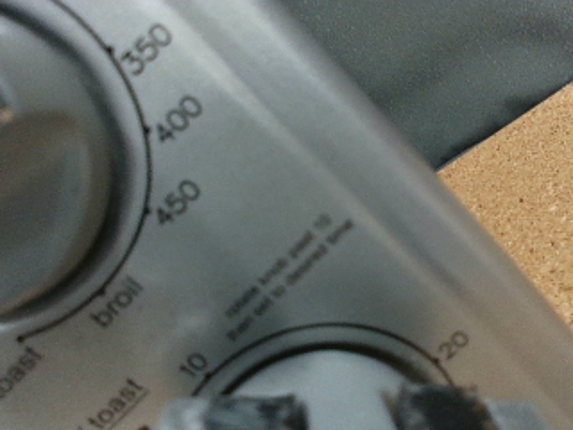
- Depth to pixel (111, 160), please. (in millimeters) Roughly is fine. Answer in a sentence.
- The z-distance from the camera to pixel (111, 160) is 63 mm.
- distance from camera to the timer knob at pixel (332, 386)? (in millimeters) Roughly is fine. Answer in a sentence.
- Measured from the camera, the timer knob at pixel (332, 386) is 71 mm away.
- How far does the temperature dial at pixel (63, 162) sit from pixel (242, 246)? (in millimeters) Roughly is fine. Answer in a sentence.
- The temperature dial at pixel (63, 162) lies at a distance from pixel (242, 246) of about 23 mm.
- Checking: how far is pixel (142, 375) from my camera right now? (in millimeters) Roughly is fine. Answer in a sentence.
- The camera sees pixel (142, 375) at a depth of 71 mm.
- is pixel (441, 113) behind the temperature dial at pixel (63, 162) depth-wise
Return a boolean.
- True
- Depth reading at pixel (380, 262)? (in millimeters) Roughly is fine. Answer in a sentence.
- Pixel (380, 262) has a depth from the camera of 71 mm.
